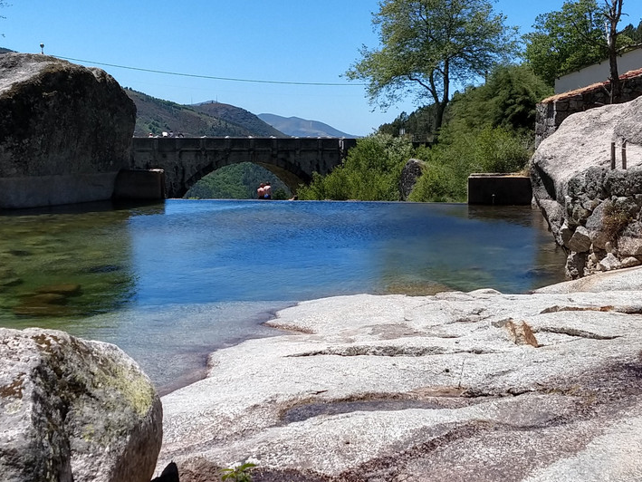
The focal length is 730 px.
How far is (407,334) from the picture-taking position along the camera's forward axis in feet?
20.4

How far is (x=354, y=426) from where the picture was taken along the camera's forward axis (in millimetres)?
3649

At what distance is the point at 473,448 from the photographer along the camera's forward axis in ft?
11.0

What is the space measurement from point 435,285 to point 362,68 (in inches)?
1335

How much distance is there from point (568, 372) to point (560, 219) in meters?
9.12

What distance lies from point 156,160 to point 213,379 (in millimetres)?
33044

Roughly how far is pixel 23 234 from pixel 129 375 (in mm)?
13532

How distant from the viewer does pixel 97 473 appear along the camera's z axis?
8.72 feet

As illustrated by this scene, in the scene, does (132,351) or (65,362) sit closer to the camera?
(65,362)

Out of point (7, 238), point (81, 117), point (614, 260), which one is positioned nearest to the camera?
point (614, 260)

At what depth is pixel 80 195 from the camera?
23.5m

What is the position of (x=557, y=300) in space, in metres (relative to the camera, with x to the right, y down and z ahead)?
(2.28, 0.57, 6.93)

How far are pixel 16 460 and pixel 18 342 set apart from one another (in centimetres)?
66

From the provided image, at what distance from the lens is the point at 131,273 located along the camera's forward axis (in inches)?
449

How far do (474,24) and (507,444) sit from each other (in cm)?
3810

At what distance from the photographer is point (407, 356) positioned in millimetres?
5330

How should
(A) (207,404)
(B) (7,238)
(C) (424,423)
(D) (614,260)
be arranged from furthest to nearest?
(B) (7,238) > (D) (614,260) > (A) (207,404) > (C) (424,423)

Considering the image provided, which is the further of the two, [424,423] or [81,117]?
[81,117]

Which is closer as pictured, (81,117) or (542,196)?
(542,196)

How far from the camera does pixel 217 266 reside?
471 inches

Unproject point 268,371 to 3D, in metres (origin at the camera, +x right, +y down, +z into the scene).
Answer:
(-0.36, 0.90, 5.09)

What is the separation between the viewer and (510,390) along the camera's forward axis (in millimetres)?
4284

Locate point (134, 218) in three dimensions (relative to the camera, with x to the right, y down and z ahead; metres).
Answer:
(-4.81, -0.59, 19.12)
